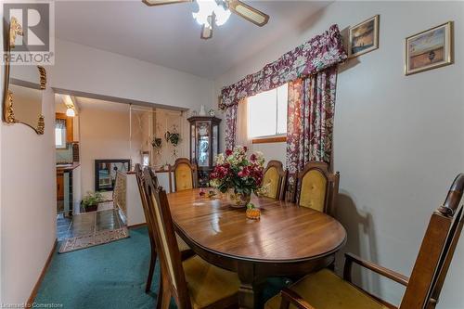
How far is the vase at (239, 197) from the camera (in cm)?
165.7
